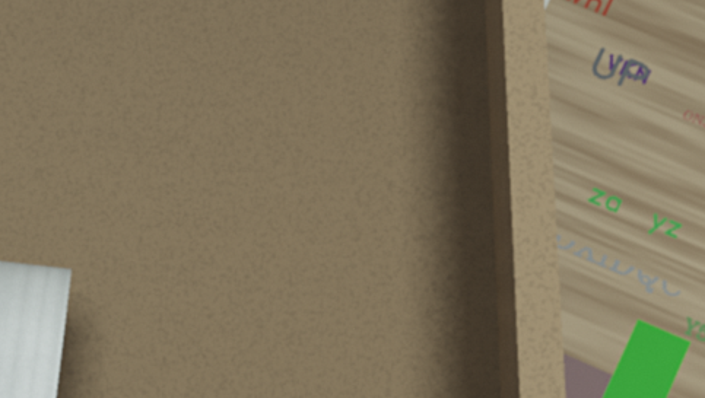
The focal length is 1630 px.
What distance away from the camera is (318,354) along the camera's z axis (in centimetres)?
49.7

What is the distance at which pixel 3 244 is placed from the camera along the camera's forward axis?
0.52m

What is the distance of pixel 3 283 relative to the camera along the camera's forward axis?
1.166 ft

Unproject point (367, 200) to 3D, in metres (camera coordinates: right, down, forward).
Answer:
(0.005, 0.000, 0.514)

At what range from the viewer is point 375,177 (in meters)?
0.52

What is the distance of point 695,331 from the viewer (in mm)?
492

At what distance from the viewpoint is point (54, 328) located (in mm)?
348

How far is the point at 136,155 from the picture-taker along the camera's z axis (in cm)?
52.6

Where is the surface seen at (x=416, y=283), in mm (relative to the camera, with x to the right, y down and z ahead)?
(20, 26, 503)

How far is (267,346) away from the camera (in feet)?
1.64

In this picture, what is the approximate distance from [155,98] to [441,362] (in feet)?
0.42

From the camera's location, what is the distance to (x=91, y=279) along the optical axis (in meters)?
0.51

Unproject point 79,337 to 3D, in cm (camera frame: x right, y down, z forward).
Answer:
(-8.4, 4.3, 50.4)

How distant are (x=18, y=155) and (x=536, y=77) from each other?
237 millimetres
